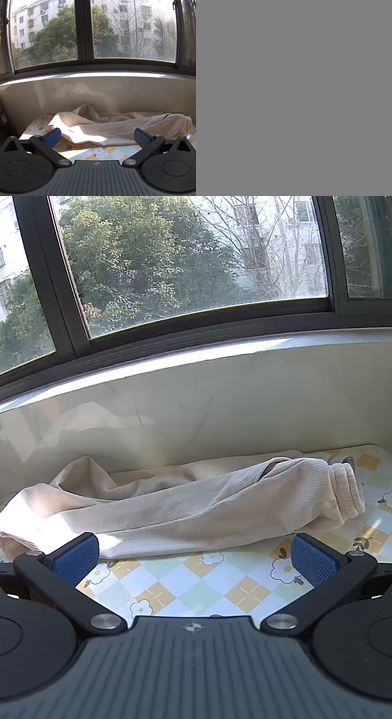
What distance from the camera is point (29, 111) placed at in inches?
31.43

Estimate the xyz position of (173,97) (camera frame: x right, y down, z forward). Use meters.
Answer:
(0.506, -0.011, 0.631)

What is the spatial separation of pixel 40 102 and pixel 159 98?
0.825 meters

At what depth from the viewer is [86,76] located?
63.8 cm

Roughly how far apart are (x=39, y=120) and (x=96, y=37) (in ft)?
2.293

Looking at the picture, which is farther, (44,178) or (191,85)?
(191,85)

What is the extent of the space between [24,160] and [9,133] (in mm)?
1220

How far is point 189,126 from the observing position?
427 millimetres

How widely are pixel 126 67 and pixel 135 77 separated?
0.117 metres

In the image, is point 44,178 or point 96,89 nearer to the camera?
point 44,178

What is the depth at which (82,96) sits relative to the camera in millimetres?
694

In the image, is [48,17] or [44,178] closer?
[44,178]

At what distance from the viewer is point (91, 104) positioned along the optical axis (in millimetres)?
713

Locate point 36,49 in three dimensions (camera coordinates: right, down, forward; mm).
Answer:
(-491, -391, 750)

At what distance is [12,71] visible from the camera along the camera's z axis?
2.528 feet

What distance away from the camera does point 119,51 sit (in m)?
0.730

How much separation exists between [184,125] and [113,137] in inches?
15.23

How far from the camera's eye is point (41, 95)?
0.717m

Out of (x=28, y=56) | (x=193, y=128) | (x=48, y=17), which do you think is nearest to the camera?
(x=193, y=128)

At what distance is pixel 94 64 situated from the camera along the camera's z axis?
29.28 inches

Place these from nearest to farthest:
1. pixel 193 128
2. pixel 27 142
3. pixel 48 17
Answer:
pixel 27 142, pixel 193 128, pixel 48 17

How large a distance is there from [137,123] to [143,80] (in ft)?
0.817

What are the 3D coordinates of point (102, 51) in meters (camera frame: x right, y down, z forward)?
(0.029, -0.325, 0.740)
